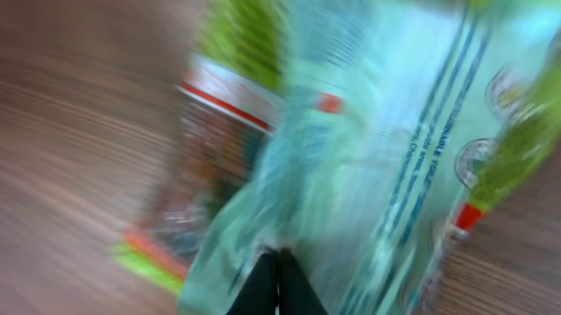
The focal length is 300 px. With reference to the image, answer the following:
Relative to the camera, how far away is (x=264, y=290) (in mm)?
69

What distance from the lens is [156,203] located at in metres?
0.154

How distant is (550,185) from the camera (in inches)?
4.29

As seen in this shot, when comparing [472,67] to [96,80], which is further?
[96,80]

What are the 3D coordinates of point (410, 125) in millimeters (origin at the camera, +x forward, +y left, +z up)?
(111, -48, 12)

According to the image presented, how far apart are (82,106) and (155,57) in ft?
0.174

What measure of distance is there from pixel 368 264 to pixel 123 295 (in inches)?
5.35

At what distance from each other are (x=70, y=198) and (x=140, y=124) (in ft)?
0.217

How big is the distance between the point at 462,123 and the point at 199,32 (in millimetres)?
116

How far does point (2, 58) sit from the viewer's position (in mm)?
173

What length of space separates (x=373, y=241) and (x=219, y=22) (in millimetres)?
107

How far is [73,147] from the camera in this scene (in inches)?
6.50

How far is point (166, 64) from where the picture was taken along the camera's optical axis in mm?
145

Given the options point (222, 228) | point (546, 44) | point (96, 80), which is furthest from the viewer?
point (96, 80)

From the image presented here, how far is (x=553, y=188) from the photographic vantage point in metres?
0.109

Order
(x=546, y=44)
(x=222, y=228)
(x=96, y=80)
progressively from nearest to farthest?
(x=546, y=44)
(x=222, y=228)
(x=96, y=80)

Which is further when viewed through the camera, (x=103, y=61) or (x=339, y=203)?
(x=103, y=61)

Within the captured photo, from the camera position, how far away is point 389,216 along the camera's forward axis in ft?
0.384

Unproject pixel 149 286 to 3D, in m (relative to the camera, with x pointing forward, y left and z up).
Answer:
(0.161, 0.071, -0.070)

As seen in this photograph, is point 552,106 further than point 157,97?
No

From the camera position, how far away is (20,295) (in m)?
0.189

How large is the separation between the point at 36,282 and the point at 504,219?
25.2 cm

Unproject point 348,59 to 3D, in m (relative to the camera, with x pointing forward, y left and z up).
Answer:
(0.115, -0.026, 0.038)
